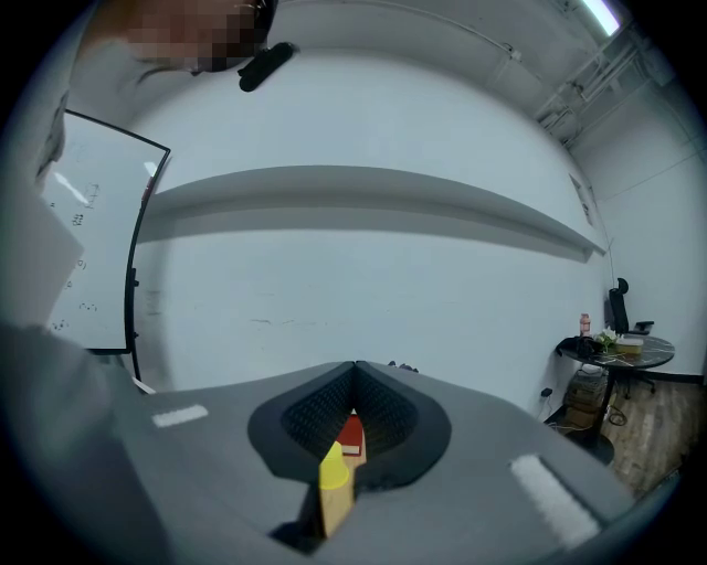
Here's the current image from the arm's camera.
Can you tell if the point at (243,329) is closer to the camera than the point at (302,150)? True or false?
False.
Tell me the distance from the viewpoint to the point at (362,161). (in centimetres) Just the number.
46.7
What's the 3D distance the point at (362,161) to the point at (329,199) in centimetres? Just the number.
20.4
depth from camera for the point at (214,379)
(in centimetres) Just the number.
48.4
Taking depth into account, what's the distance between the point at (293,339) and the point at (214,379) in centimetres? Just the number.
39.6
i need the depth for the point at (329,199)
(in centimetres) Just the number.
61.6
